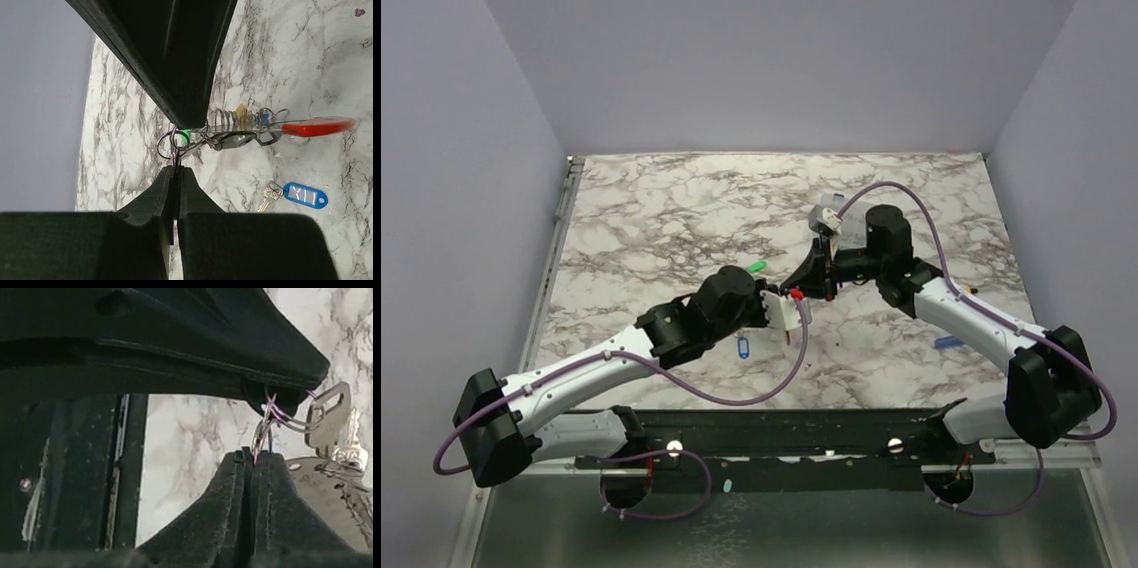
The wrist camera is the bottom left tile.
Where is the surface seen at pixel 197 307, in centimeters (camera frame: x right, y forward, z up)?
(0.4, 15.6, 3.7)

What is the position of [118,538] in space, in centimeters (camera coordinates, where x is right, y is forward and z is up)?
(-5.1, 41.0, -8.5)

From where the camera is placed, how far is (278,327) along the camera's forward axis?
0.169 metres

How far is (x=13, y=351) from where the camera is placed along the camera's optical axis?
0.446ft

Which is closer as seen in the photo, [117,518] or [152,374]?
[152,374]

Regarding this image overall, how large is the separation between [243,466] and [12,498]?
37.5 cm

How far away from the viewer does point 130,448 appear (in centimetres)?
44.2

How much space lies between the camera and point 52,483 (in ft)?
1.488

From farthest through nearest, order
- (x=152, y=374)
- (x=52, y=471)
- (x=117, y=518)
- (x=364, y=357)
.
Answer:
1. (x=52, y=471)
2. (x=117, y=518)
3. (x=364, y=357)
4. (x=152, y=374)

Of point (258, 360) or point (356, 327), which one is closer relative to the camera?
point (258, 360)

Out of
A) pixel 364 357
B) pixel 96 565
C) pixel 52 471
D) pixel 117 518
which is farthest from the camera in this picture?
pixel 52 471

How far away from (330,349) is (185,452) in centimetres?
14.4

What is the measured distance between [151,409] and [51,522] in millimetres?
121

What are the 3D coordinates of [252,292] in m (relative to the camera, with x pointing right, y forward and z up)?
(0.023, 0.170, 0.047)

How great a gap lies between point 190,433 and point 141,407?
0.206ft

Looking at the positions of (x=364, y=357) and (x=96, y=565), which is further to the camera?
(x=364, y=357)

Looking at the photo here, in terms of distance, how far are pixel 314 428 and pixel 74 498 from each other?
11.97 inches

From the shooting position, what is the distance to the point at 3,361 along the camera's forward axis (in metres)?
0.134

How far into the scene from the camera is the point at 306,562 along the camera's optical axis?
3.2 centimetres

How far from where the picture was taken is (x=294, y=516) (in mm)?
92

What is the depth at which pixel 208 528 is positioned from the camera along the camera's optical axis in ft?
0.294

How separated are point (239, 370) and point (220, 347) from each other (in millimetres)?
11

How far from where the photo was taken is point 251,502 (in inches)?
4.08
